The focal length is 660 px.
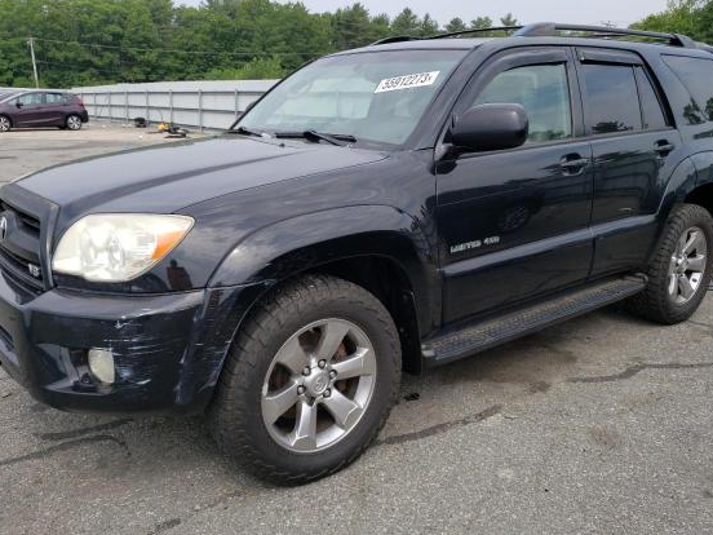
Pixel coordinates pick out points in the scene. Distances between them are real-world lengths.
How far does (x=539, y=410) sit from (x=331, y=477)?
114 centimetres

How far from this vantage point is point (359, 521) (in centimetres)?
236

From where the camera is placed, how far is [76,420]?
3.05 m

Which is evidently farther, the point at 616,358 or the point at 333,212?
the point at 616,358

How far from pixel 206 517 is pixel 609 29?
11.9 feet

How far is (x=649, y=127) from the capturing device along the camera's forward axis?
386 cm

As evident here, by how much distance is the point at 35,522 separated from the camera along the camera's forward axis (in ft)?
7.70

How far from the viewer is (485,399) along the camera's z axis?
129 inches

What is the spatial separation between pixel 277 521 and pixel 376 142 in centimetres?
160

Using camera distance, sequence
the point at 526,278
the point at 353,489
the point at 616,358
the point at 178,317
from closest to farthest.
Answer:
the point at 178,317 → the point at 353,489 → the point at 526,278 → the point at 616,358

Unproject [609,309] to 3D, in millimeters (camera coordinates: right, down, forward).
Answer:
(1807, 300, 4685)

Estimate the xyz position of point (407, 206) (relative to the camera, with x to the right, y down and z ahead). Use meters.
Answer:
(0.21, -0.25, 2.65)

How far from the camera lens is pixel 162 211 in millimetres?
2248

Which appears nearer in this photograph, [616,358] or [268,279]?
[268,279]

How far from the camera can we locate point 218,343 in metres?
2.23

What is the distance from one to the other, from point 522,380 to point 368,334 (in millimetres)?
1282

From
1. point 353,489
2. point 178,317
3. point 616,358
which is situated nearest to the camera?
point 178,317

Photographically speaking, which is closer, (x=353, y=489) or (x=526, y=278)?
(x=353, y=489)

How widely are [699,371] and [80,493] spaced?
3182mm

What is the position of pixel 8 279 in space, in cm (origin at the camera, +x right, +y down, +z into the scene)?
(-133, 5, 251)

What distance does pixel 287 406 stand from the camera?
2475mm

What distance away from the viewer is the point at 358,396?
2679 millimetres

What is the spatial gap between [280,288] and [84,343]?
0.69m
